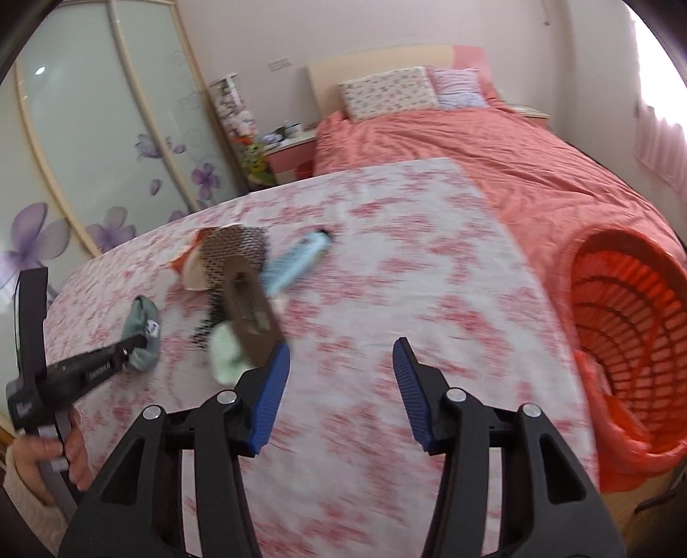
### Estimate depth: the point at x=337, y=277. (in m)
0.222

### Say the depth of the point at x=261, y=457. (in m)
0.129

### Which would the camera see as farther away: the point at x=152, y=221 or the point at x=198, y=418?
point at x=152, y=221

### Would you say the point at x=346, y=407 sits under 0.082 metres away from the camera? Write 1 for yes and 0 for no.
0

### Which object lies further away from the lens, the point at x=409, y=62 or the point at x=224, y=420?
point at x=409, y=62

